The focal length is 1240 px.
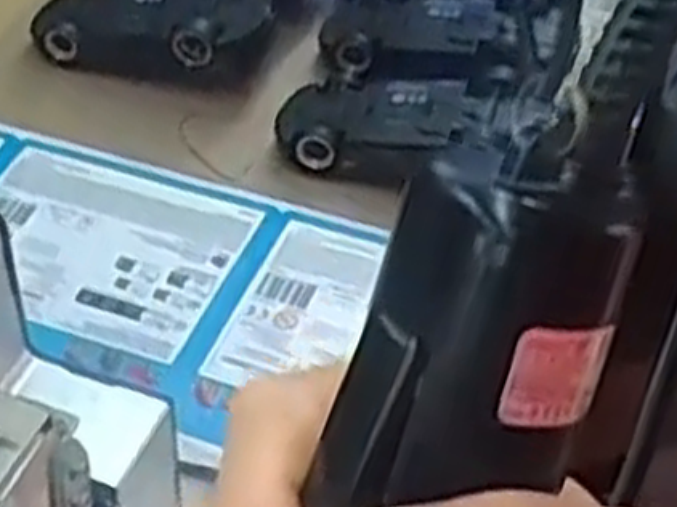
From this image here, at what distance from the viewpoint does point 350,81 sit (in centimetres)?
67.7

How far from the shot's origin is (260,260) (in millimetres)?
591

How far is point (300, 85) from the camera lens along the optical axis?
684 millimetres

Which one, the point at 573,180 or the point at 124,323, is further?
the point at 124,323

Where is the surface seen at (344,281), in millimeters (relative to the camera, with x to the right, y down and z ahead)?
(2, 13, 575)

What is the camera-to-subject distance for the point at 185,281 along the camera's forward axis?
0.575 m

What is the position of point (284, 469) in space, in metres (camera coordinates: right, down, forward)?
(-0.009, 0.036, 0.208)

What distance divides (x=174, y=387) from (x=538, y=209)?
351 millimetres

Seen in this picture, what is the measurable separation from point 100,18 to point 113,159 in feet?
0.313

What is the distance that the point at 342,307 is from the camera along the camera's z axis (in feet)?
1.853

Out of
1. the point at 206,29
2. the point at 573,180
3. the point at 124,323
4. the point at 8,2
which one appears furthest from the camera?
the point at 8,2

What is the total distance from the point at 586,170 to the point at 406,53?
48.7cm

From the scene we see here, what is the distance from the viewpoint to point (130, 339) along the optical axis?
0.544 metres

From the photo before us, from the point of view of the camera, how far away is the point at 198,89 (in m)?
0.674

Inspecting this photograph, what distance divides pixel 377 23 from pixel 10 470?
40.7 cm

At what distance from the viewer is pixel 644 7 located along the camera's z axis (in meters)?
0.199

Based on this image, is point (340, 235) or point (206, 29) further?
point (206, 29)

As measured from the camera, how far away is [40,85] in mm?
683

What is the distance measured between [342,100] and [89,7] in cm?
16.0

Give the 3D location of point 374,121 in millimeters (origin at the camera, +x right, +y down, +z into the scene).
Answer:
(17, -66, 634)

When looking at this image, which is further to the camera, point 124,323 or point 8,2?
point 8,2

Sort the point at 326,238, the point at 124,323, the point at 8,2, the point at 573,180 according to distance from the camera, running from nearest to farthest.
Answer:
the point at 573,180 → the point at 124,323 → the point at 326,238 → the point at 8,2

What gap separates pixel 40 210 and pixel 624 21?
0.447 m
